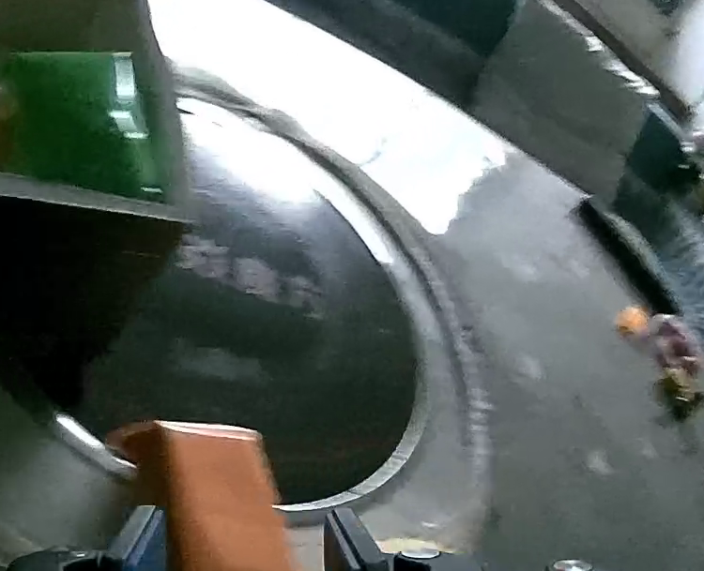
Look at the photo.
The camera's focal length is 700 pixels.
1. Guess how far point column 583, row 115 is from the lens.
204.2 centimetres.
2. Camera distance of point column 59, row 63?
18.5 centimetres.
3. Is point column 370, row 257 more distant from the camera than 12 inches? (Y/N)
Y.
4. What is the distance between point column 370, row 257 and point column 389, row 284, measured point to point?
1.9 centimetres.
